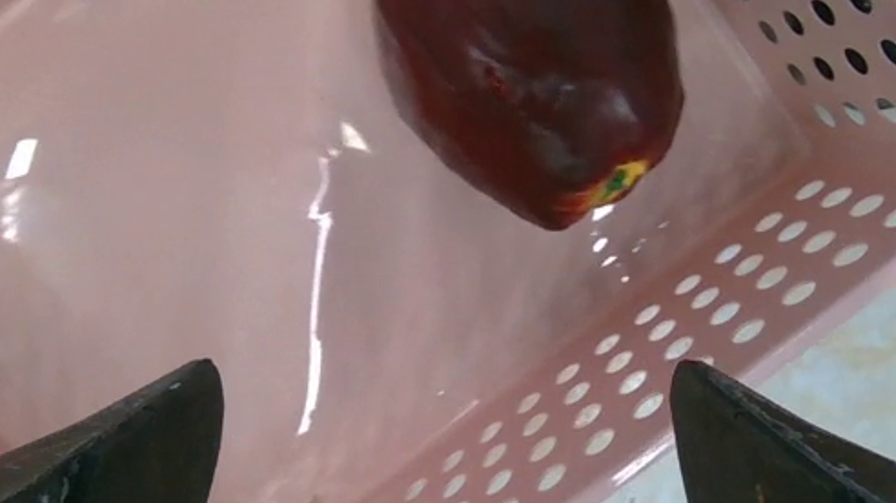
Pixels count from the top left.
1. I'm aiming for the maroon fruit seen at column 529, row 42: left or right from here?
Right.
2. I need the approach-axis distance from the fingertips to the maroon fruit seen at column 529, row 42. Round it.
7 cm.
